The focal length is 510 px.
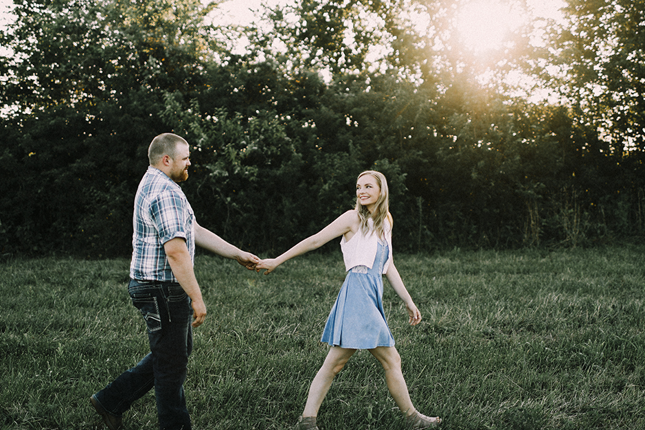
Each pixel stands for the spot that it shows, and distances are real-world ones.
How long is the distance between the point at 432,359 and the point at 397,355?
1576 mm

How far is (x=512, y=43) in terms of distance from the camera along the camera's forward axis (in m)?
16.4

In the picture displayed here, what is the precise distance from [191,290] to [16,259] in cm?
1070

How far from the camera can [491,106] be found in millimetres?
13171

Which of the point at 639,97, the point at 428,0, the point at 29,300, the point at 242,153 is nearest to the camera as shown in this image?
the point at 29,300

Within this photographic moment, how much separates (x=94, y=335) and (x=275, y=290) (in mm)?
3119

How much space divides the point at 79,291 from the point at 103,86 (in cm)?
801

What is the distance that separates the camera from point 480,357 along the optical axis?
5.16m

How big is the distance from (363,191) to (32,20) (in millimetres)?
14627

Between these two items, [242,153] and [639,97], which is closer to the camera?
[242,153]

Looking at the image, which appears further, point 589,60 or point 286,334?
point 589,60

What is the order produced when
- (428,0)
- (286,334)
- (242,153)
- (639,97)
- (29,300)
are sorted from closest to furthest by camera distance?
(286,334)
(29,300)
(242,153)
(639,97)
(428,0)

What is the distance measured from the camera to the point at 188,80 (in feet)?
45.0

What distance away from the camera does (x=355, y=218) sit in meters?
3.71

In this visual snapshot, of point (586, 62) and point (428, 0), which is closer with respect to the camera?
point (586, 62)

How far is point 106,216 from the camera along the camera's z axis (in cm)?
1254

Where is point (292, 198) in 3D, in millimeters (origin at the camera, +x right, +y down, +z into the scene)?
(-761, -418, 12768)

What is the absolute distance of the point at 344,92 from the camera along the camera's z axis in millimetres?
13862

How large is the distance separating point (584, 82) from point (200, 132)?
1069cm

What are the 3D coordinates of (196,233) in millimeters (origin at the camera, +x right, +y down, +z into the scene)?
(-917, 138, 3701)

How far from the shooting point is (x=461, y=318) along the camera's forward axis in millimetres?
6488

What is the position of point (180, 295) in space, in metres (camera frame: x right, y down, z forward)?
(-0.88, 0.50, 3.14)

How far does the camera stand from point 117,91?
43.7 feet
